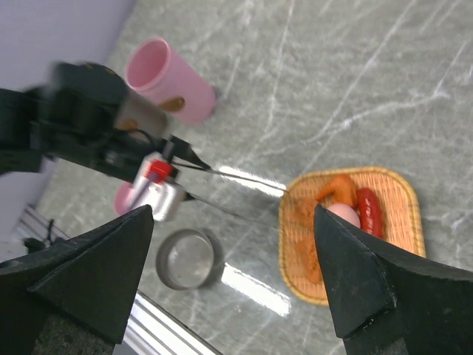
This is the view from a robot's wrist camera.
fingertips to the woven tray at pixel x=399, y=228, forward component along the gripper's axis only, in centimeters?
12.1 centimetres
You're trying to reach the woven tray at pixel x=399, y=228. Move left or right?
right
